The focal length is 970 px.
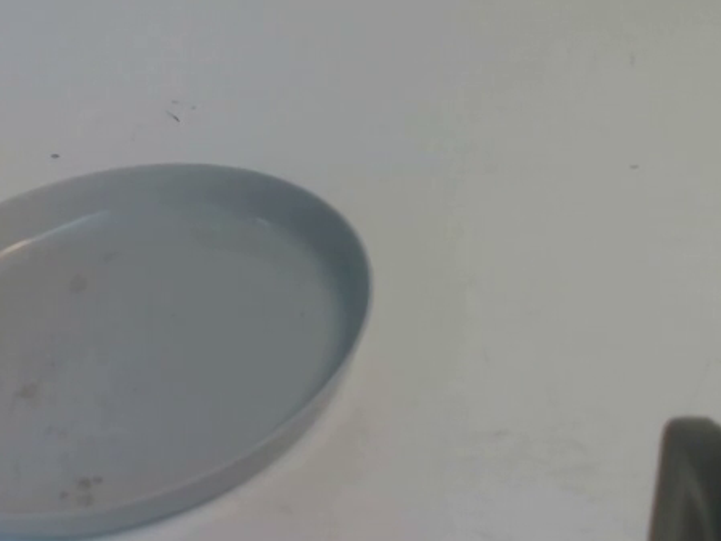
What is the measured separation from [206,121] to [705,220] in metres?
0.24

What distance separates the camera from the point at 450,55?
522mm

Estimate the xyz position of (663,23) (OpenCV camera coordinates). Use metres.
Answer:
(0.161, -0.131, 0.526)

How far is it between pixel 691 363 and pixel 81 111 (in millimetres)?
333

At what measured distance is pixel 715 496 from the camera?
0.09m

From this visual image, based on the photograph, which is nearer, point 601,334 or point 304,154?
point 601,334

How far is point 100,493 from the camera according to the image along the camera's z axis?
12.02 inches

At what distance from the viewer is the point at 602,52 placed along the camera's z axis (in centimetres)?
50.8

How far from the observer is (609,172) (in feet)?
1.38

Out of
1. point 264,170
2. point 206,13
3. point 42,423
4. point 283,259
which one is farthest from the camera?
point 206,13

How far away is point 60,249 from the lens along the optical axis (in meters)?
0.41

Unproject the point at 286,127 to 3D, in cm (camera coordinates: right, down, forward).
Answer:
(-3.6, -6.9, 47.8)

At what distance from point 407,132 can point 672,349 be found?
18.1 centimetres

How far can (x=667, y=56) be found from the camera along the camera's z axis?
497mm

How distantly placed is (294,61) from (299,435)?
0.27 m

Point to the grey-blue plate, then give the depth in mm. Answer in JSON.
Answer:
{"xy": [111, 355], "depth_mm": 356}

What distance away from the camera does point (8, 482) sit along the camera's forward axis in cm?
31.3

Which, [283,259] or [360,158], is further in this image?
[360,158]
